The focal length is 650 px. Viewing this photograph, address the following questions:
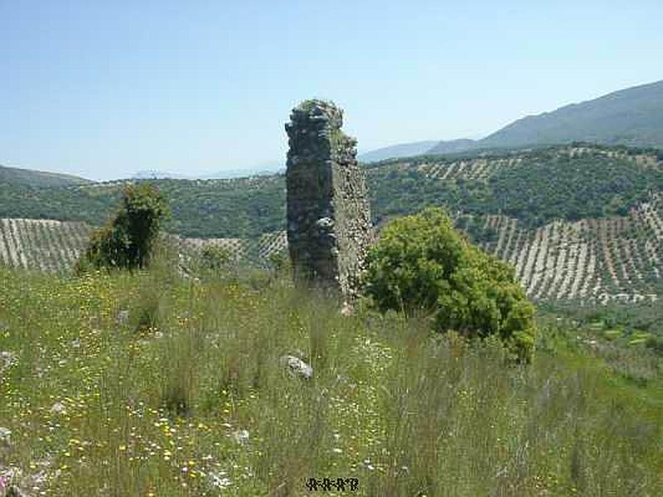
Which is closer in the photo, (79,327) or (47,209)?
(79,327)

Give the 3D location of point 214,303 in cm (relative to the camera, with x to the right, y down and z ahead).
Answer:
(-120, 56, 667)

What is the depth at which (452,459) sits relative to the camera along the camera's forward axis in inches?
154

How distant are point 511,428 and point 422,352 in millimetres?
1193

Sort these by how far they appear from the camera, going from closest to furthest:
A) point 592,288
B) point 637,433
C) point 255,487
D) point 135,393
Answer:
point 255,487 < point 135,393 < point 637,433 < point 592,288

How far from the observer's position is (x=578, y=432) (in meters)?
5.18

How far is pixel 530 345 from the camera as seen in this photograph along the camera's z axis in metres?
11.5

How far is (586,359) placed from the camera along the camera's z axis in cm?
1716

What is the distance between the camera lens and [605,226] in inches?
2645

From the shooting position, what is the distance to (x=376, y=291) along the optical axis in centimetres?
1047

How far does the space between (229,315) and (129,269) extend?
4326 mm

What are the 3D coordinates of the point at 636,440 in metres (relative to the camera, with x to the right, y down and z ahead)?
(2.72, 1.72, 5.84)

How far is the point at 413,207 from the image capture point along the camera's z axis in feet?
223

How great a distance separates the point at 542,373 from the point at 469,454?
379cm

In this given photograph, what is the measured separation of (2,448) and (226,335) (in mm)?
2347

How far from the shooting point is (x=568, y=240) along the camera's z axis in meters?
65.9

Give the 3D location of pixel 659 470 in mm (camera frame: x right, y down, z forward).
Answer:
(2878, 1954, 5730)

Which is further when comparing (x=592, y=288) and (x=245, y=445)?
(x=592, y=288)

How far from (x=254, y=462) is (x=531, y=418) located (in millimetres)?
2352

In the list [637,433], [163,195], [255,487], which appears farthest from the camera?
[163,195]

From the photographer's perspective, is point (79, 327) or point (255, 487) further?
point (79, 327)

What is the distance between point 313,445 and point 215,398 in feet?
3.88

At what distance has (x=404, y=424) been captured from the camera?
154 inches
